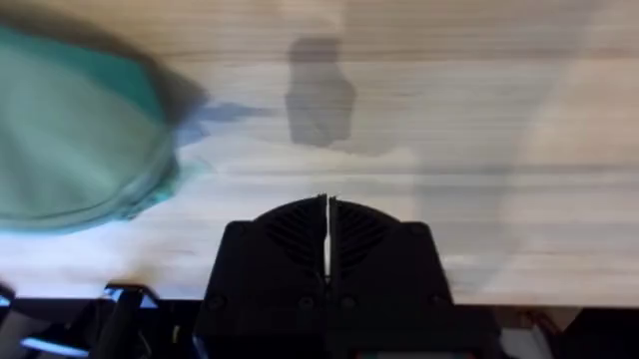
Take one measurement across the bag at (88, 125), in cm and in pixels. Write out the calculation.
True size ≈ 8.4 cm
Endpoints: (88, 50), (88, 226)
Apparent size = 226 − 50 = 176 px
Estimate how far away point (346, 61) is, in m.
0.189
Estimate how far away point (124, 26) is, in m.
0.179
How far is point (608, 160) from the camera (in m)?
0.235
